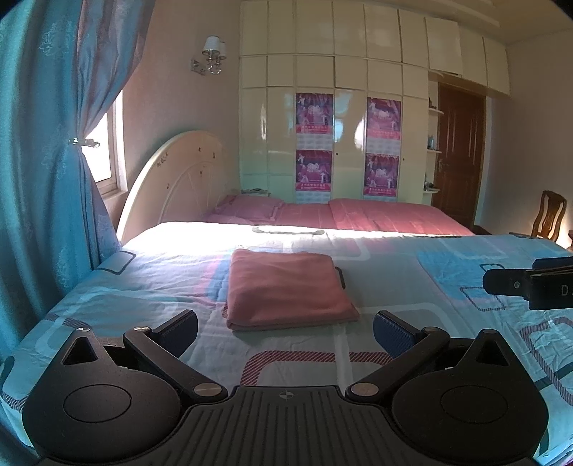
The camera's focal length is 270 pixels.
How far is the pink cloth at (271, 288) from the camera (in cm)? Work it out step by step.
True span ~ 22.7 cm
Endpoints: (227, 290), (344, 286)
Span in pixels = sqrt((344 - 227)**2 + (290 - 286)**2) = 117 px
Depth = focal length * true span / span in pixels = 270 * 22.7 / 117 = 52.4 cm
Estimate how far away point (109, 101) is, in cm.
53.2
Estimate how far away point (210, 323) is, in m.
0.422
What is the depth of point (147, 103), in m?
1.079
